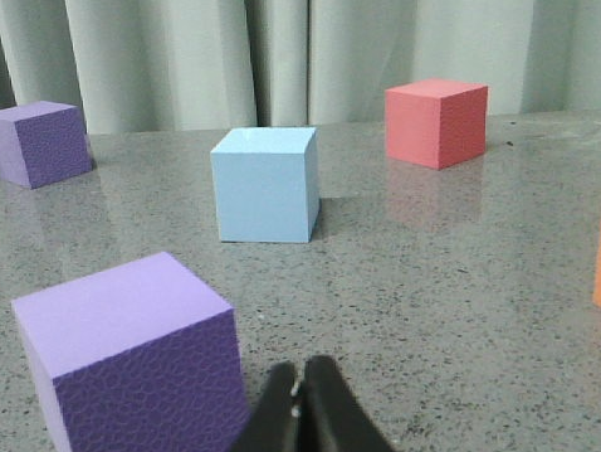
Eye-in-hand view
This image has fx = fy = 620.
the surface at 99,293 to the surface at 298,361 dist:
9.8 cm
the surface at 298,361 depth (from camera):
28.1 cm
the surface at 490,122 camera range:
64.7 cm
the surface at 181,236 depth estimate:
42.5 cm
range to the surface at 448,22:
67.4 cm
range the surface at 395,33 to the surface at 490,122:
14.3 cm
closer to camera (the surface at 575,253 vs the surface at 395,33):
the surface at 575,253
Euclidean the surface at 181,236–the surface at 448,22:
41.3 cm
